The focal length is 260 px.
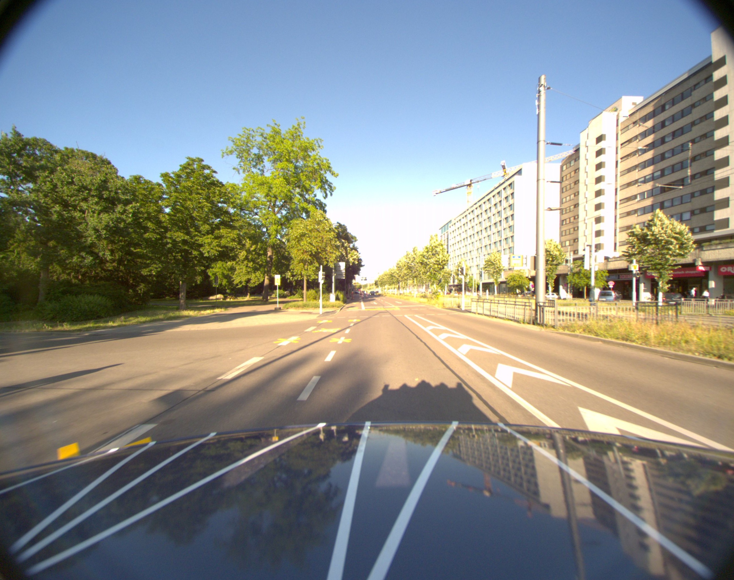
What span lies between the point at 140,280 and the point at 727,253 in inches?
2256

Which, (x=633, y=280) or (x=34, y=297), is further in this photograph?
(x=633, y=280)

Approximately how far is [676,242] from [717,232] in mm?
27894

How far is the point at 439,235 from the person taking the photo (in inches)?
1069

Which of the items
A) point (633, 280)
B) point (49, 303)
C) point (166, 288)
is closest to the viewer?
point (49, 303)

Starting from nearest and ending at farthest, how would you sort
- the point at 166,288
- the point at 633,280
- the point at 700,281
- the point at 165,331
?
the point at 165,331, the point at 700,281, the point at 633,280, the point at 166,288

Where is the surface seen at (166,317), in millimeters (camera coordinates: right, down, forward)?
(-12647, 1545, 16105)

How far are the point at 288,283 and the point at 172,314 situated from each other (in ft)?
147

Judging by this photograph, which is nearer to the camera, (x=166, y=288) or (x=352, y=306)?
(x=352, y=306)

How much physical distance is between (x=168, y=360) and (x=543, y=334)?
452 inches

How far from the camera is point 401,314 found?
57.2 ft

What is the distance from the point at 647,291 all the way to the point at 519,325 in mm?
41725

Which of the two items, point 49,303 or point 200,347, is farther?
point 49,303

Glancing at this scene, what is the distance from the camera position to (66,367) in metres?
6.00

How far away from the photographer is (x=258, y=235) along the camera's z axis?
2443 cm

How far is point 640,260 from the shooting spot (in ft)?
60.2

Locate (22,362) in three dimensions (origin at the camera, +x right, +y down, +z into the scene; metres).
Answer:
(-8.68, 1.75, 6.47)

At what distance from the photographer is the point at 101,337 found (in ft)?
34.7

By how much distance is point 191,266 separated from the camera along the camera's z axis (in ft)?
66.6

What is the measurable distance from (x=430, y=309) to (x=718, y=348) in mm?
16274

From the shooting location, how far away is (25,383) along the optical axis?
15.9 feet

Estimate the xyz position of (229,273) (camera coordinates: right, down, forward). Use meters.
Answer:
(-22.82, -3.10, 42.22)

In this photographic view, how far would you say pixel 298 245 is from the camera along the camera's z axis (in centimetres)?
2345
